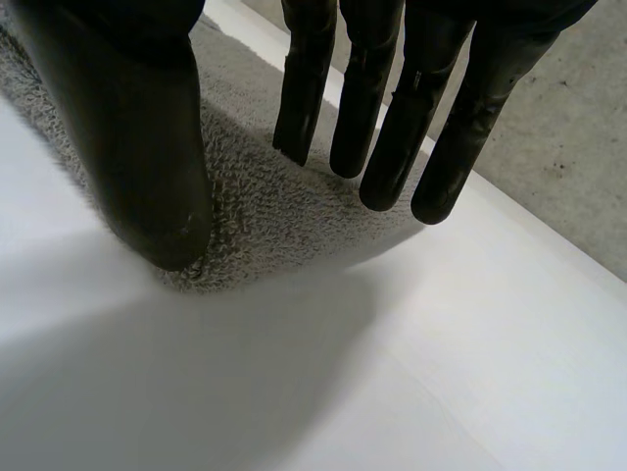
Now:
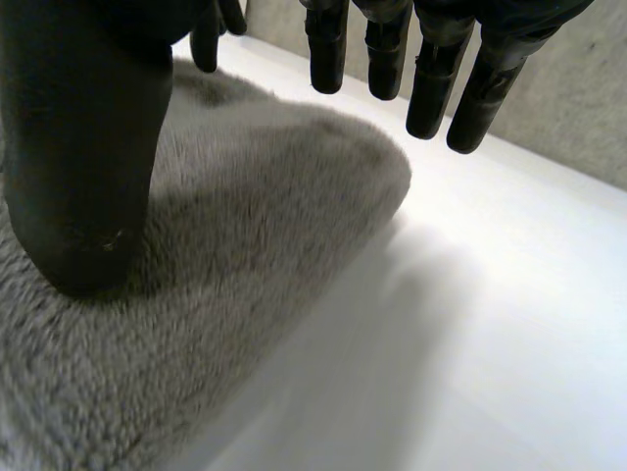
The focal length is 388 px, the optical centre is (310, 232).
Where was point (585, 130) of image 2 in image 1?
[513, 153]
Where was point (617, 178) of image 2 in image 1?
[530, 202]
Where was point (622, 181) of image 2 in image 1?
[534, 206]
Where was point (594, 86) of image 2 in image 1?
[528, 116]
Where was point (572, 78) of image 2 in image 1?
[512, 105]
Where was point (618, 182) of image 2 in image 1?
[530, 206]
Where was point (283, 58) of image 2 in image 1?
[256, 20]
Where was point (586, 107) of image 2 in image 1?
[518, 133]
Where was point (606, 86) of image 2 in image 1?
[538, 119]
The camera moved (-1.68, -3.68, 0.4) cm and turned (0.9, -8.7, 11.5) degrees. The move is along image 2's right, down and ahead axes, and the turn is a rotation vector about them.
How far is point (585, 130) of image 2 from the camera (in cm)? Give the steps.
Same point in image 1: (513, 153)
Lens distortion: small
Corrected for the turn = (513, 153) rotated by (-0.9, 8.7, -11.5) degrees = (572, 104)
Shift in y = 104 − 130 = -26 px
Pixels from centre = 104 − 232 = -128 px
Depth = (focal length × move down − pixels from centre × move ahead) / shift = (388 × (-3.68) − (-128) × 0.4) / (-26) = (-1427.84 − (-51.2)) / (-26) = -1376.64 / (-26) = 52.9 cm
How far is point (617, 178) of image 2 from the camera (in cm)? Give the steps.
Same point in image 1: (530, 202)
Lens distortion: small
Corrected for the turn = (530, 202) rotated by (-0.9, 8.7, -11.5) degrees = (603, 151)
Shift in y = 151 − 178 = -27 px
Pixels from centre = 151 − 232 = -81 px
Depth = (focal length × move down − pixels from centre × move ahead) / shift = (388 × (-3.68) − (-81) × 0.4) / (-27) = (-1427.84 − (-32.4)) / (-27) = -1395.44 / (-27) = 51.7 cm
